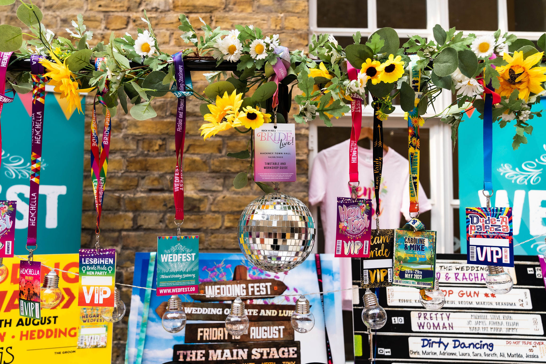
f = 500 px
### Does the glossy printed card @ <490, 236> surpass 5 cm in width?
Yes.

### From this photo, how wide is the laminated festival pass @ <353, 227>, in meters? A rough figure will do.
0.09

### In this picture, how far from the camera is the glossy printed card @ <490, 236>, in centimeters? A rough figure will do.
128

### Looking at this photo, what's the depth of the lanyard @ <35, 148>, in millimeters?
1338

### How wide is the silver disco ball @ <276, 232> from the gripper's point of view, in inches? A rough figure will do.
8

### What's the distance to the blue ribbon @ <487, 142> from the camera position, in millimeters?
1323

